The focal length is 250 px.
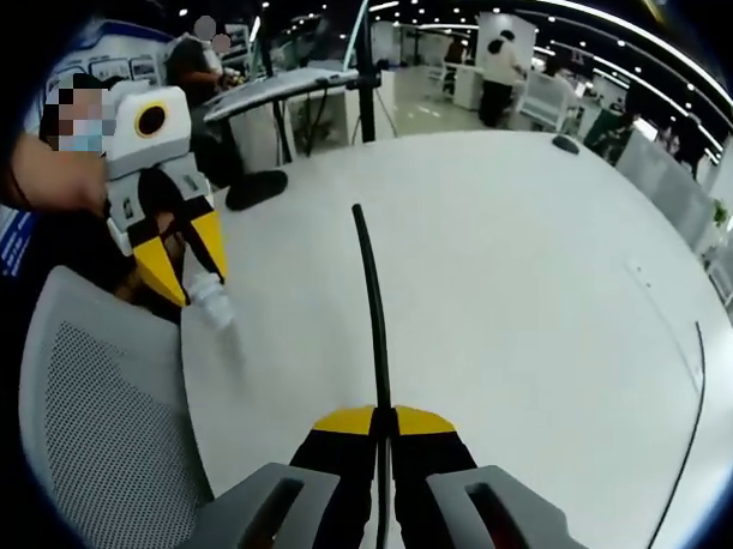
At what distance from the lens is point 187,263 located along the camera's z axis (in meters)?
0.271

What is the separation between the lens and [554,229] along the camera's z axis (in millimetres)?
285

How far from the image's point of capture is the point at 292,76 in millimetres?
401

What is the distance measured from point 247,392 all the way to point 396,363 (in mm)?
124

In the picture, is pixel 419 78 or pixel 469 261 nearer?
pixel 469 261

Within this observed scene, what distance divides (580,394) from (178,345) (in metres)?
0.399

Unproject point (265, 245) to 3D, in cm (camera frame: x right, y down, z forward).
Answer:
(-11.8, -3.5, 28.0)

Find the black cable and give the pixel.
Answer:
(372, 297)

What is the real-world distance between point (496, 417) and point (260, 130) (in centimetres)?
169.4

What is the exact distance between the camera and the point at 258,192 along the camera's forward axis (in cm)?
32.8

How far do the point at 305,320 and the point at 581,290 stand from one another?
307mm

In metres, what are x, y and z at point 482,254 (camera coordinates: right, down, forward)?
(0.127, -0.022, 0.257)

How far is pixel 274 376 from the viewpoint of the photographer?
0.184 metres

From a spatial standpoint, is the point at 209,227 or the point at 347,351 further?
the point at 347,351

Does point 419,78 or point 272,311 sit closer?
point 272,311

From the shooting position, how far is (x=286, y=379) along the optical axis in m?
0.183

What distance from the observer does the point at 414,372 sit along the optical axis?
0.602ft

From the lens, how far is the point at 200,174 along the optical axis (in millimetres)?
159
